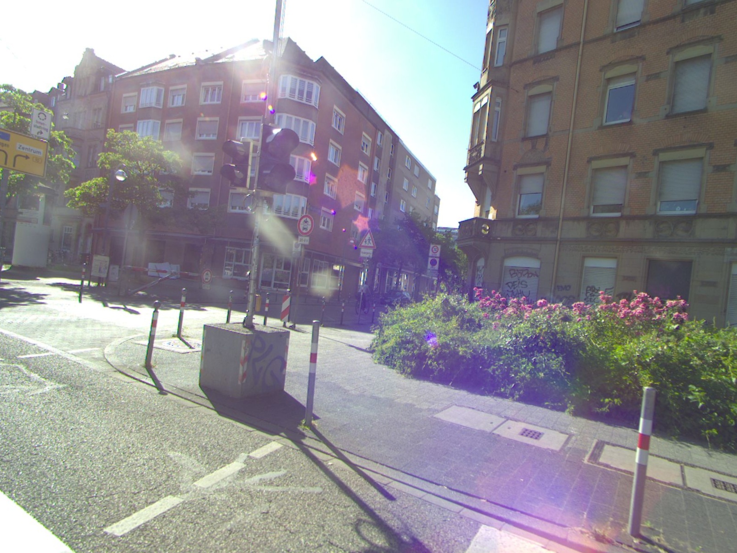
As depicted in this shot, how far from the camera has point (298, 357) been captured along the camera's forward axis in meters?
8.31

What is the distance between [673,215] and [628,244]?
5.33ft

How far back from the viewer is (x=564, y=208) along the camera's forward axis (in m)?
18.1

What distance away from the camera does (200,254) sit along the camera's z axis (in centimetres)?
3852

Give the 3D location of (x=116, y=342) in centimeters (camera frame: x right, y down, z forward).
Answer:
(-439, 111, 799)

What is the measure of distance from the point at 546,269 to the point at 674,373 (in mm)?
12510

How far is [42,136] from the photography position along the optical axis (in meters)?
16.2

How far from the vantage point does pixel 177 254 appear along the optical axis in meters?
36.6

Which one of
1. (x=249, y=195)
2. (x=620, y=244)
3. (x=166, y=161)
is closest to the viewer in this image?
(x=249, y=195)

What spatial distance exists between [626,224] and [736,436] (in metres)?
12.5

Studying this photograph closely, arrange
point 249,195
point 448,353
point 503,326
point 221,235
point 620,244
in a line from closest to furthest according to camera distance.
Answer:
1. point 249,195
2. point 448,353
3. point 503,326
4. point 620,244
5. point 221,235

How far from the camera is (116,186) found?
70.2 feet

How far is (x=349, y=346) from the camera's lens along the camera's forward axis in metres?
10.3

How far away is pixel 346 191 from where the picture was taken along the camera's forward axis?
40758 mm

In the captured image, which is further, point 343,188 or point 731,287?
point 343,188

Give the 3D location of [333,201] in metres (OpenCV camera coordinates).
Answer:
(-2.95, -6.12, 38.73)

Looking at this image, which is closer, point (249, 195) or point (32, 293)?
point (249, 195)

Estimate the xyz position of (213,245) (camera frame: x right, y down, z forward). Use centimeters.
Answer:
(-1180, -227, 3507)

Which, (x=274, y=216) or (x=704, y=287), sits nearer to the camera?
(x=274, y=216)

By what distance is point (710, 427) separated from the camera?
566cm

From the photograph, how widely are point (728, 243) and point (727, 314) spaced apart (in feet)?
7.06

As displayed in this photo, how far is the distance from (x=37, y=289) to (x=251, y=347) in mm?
14466

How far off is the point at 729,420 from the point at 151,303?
15.9 m
